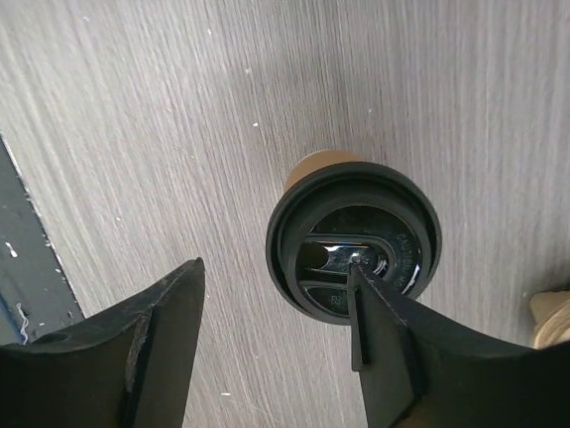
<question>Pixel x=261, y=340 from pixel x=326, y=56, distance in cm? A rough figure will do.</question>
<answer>23 cm</answer>
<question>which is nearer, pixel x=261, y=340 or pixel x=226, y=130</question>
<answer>Pixel x=226, y=130</answer>
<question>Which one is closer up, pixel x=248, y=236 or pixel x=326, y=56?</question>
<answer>Pixel x=326, y=56</answer>
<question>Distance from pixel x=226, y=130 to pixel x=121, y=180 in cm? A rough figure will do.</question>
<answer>8 cm</answer>
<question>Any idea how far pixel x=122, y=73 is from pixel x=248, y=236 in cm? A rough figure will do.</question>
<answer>14 cm</answer>
